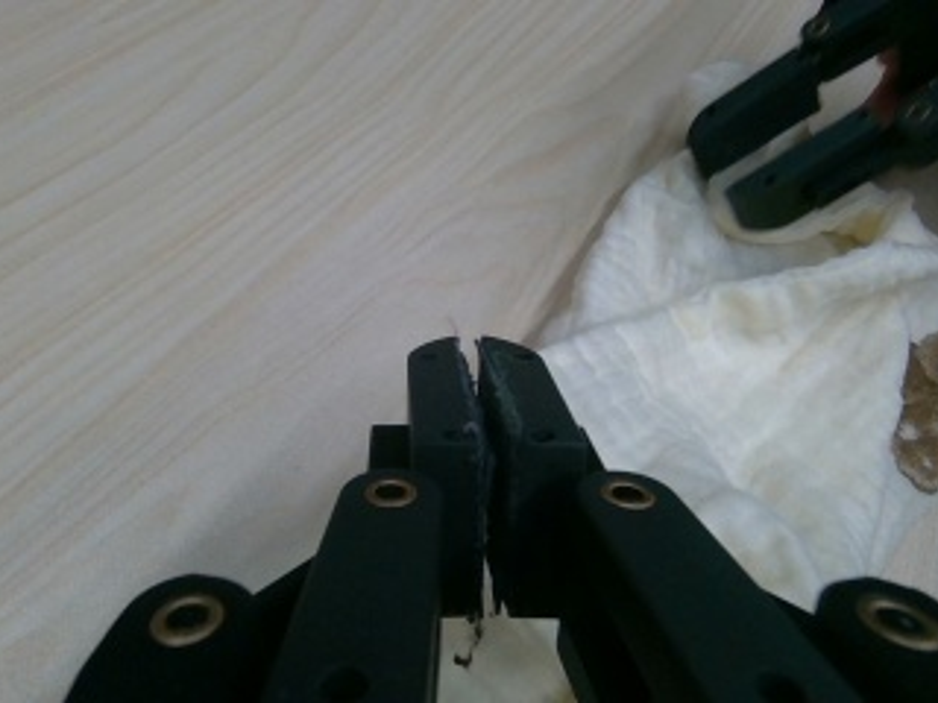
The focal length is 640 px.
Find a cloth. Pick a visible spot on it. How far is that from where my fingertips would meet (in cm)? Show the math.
Where the fingertips would meet: pixel (467, 394), depth ~ 11.4 cm
Cloth: pixel (725, 350), depth ~ 18.5 cm
Forward = object depth - fingertip depth = 18.5 - 11.4 = 7.1 cm
Right of the fingertips ~ 8.1 cm
Down from the fingertips ~ -0.8 cm
Straight-line distance = sqrt(forward**2 + right**2 + down**2) = sqrt(7.1**2 + 8.1**2 + (-0.8)**2) = 10.8 cm
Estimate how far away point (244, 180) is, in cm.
21.3
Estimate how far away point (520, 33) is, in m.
0.271
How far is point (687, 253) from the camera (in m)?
0.210
